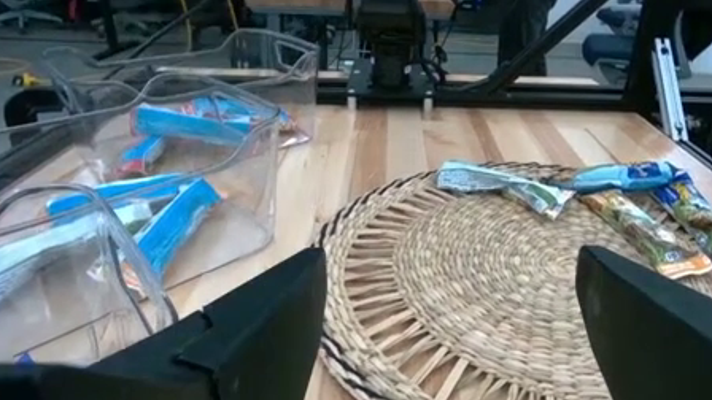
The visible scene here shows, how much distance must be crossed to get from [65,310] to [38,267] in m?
0.037

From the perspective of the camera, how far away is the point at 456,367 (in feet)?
0.948

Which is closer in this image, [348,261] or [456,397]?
[456,397]

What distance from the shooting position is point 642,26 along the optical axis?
2.149 ft

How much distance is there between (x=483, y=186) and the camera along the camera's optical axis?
0.474 metres

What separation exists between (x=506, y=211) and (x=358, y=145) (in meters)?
0.218

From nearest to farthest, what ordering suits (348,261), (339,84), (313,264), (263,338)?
(263,338), (313,264), (348,261), (339,84)

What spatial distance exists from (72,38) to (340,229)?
5123 millimetres

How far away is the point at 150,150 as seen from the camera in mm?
540

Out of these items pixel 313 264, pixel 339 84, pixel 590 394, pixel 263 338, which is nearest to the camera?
pixel 263 338

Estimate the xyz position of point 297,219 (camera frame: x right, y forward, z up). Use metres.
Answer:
(-0.049, 0.455, -0.017)

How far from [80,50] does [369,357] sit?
15.608ft

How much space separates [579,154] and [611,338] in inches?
21.20

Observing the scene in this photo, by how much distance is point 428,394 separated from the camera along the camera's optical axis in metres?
0.273

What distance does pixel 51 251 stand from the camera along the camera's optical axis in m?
0.364

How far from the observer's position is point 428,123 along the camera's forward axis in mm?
669

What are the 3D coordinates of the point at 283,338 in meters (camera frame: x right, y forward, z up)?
(-0.011, 0.083, -0.022)

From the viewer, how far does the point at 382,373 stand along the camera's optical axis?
288 mm

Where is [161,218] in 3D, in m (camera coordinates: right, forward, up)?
(-0.138, 0.385, -0.013)

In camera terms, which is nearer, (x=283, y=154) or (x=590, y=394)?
(x=590, y=394)

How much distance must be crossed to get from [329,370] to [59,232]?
0.688 ft

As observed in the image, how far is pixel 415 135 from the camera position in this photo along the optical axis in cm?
63.0

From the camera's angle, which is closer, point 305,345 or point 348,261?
point 305,345
